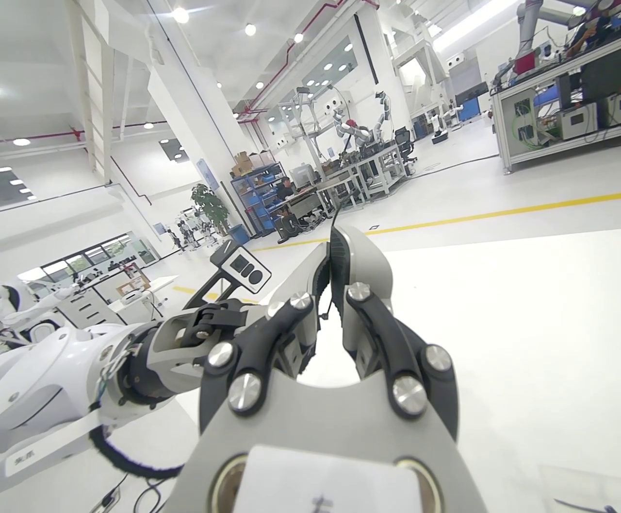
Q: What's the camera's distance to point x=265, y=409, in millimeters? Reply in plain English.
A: Seen from the camera, point x=265, y=409 lies at a depth of 57 mm.
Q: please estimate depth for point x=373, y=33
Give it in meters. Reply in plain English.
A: From where the picture was taken, point x=373, y=33 is about 5.214 m away.
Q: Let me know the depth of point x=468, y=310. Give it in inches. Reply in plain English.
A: Point x=468, y=310 is at a depth of 15.0 in.
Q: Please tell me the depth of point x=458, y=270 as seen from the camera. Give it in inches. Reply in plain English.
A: Along the camera's viewing axis, point x=458, y=270 is 18.9 in out.
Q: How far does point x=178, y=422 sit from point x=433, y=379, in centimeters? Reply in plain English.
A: Between point x=433, y=379 and point x=178, y=422, the distance is 187.0 cm.
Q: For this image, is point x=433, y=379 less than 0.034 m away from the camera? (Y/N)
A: N.
